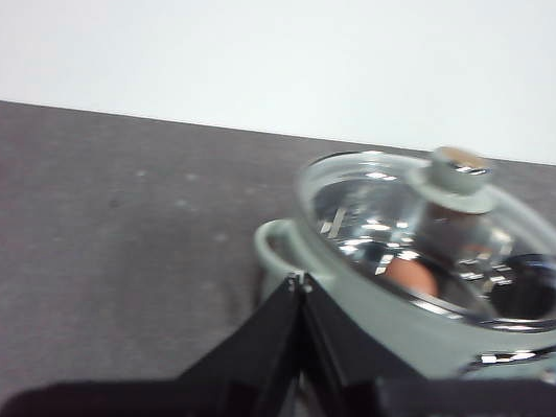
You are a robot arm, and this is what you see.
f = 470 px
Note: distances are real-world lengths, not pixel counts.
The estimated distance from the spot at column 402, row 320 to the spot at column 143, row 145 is 51.8 cm.
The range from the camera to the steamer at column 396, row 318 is 28.8 cm.
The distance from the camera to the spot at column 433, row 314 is 27.8 cm.
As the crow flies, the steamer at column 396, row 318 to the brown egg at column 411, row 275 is 11.6 cm.
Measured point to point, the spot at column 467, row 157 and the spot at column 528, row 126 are 74.0 cm apart.
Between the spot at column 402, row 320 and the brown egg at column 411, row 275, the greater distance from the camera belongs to the brown egg at column 411, row 275.
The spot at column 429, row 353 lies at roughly 28.7 cm from the camera.
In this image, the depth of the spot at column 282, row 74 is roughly 80.8 cm.
